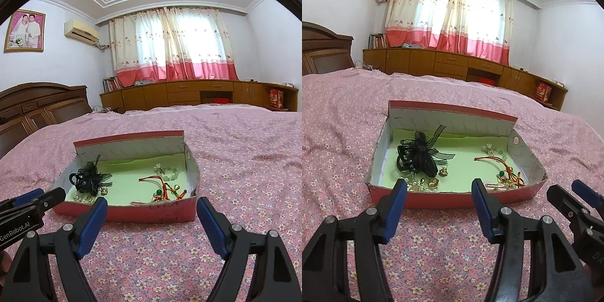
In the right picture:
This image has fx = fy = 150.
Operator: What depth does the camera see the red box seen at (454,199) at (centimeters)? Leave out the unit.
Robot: 17.2
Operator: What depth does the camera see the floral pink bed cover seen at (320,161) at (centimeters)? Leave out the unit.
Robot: 18.9
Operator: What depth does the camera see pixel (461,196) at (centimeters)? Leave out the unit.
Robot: 16.8
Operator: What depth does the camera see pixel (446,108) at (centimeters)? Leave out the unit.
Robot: 27.2
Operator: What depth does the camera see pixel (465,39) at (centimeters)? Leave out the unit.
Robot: 224.0
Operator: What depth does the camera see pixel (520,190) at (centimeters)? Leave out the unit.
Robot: 19.2
